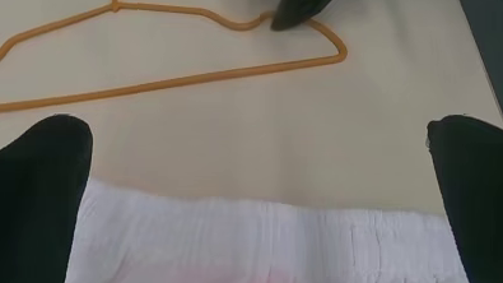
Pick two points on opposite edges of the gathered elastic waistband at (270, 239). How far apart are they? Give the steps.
True span ≈ 2.5 cm
Edge pixels: (267, 269), (274, 204)
Span in the image = sqrt((274 - 267)^2 + (269 - 204)^2) = 65 px
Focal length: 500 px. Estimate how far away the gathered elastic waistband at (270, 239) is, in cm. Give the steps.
Depth = focal length * true span / span in the image = 500 * 2.5 / 65 = 19.2 cm
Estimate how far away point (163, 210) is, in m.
0.21
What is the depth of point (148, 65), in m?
0.29
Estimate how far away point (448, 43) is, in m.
0.29
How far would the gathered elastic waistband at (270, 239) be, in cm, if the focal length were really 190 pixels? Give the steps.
Depth = focal length * true span / span in the image = 190 * 2.5 / 65 = 7.3 cm
